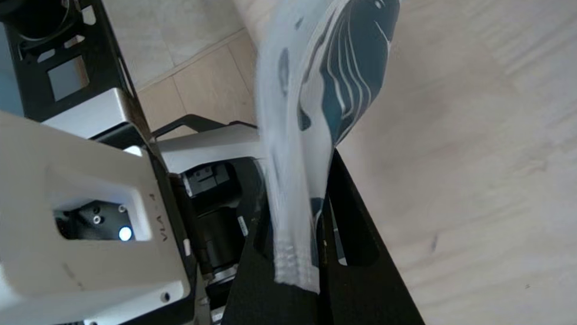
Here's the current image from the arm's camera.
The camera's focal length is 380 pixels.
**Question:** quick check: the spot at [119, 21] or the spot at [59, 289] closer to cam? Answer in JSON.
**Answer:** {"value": "spot at [59, 289]"}

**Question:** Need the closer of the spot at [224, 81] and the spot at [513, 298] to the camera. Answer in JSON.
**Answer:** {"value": "spot at [513, 298]"}

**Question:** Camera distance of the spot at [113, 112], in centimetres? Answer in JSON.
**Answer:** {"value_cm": 48.1}

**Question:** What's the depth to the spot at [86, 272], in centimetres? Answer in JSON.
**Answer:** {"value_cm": 28.3}

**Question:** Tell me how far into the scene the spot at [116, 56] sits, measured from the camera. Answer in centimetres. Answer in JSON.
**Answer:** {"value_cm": 51.6}

